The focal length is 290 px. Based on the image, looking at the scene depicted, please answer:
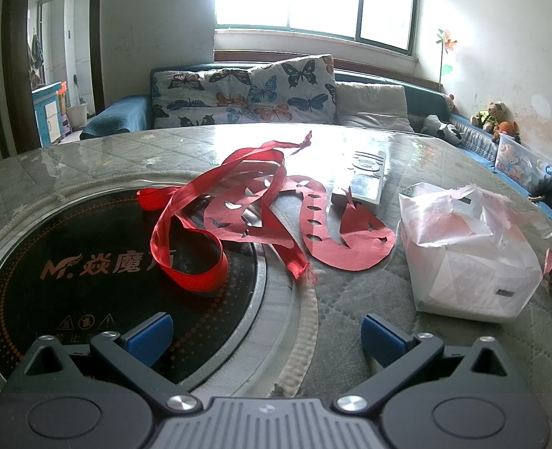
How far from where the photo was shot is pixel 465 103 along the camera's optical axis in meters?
1.903

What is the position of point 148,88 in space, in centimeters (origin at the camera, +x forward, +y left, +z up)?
(160.6, 81.4, 89.6)

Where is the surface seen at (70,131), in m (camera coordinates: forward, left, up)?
(2.844, 2.555, 1.236)

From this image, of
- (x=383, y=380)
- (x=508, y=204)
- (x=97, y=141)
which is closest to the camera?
(x=383, y=380)

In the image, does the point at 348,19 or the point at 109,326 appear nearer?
the point at 109,326

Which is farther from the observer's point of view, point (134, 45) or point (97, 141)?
point (134, 45)

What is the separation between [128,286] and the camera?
0.168m

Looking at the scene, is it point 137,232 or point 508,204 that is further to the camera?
point 137,232

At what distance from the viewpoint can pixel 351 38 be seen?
7.669ft

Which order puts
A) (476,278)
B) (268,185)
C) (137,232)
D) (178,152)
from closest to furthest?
(476,278), (137,232), (268,185), (178,152)

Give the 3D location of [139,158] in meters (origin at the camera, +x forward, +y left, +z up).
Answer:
(0.341, 0.176, 0.089)

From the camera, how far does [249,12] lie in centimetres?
211.0

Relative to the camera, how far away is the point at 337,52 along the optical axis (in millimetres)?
2290

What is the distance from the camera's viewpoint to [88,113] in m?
3.172

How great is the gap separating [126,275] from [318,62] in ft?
5.993

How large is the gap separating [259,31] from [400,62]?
142.3cm

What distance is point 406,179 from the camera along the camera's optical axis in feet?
1.092

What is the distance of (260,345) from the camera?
5.55 inches

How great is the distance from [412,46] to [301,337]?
10.901 ft

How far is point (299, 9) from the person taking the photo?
2.150m

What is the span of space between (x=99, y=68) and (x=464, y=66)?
9.037 ft

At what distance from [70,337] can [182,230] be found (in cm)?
11.6
